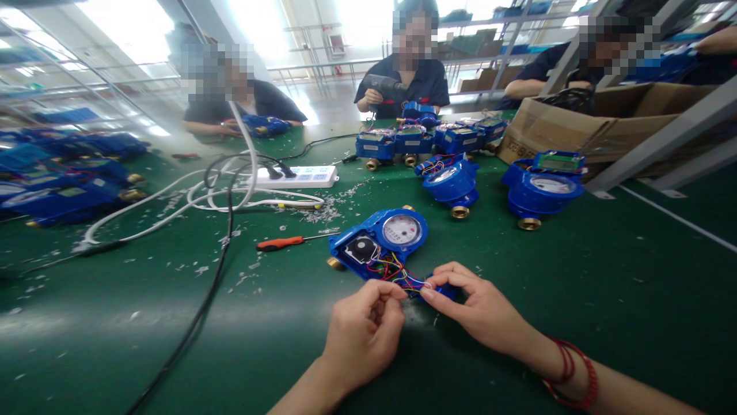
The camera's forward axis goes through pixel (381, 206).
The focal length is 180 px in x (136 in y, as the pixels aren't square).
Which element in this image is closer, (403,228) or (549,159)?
(403,228)

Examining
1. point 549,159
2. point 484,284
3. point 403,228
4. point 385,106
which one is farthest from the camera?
point 385,106

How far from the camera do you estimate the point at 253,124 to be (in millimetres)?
768

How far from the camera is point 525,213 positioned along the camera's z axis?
1.131 ft

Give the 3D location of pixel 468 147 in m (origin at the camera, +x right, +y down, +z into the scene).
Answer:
(0.239, -0.215, 0.491)

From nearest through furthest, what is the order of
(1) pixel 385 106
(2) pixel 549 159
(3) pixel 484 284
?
(3) pixel 484 284
(2) pixel 549 159
(1) pixel 385 106

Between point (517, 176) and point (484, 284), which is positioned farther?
point (517, 176)

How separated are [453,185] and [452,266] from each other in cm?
18.5

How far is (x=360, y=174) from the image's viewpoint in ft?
1.754

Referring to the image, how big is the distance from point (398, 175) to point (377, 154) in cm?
9.9

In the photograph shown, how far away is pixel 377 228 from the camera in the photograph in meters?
0.251

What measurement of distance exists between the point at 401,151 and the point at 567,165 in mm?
360

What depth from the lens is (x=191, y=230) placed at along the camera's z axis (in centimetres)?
41.0

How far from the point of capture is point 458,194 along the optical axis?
1.109ft

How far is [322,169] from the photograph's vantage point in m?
0.516

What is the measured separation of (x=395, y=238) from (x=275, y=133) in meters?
0.933

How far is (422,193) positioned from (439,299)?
0.316 m

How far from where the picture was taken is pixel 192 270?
327 mm

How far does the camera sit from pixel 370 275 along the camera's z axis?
24.3 centimetres

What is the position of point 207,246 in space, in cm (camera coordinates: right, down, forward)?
(-36.3, 11.0, 37.0)

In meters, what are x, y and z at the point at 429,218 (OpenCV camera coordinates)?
(0.105, 0.036, 0.391)

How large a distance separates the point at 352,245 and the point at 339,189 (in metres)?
0.274

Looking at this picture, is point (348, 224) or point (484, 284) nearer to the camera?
point (484, 284)
